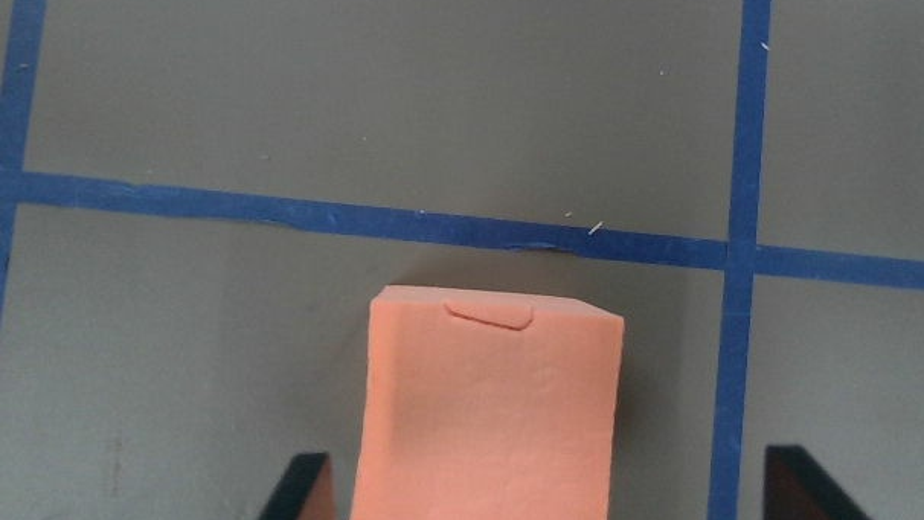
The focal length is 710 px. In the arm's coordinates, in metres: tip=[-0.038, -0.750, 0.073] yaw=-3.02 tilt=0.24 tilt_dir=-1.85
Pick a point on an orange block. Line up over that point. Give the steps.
Orange block: pixel (493, 385)
Going straight down, the gripper lands at: (539, 459)
Error right in the image ≈ -0.011 m
Error up in the image ≈ 0.017 m
Image right, in the arm's axes = (cos(yaw), sin(yaw)) = (cos(-3.02), sin(-3.02)) = (-0.993, -0.121)
Image up, in the arm's axes = (-sin(yaw), cos(yaw)) = (0.121, -0.993)
Move = error right × image right + error up × image up = -0.011 × (-0.993, -0.121) + 0.017 × (0.121, -0.993) = (0.013, -0.016) m
Target = tip + move = (-0.038, -0.750) + (0.013, -0.016) = (-0.025, -0.766) m
Length of the move = √(0.013² + (-0.016)²) = 0.021 m
Lined up to begin with (within 0.02 m)? 0.021 ≥ 0.02, so no
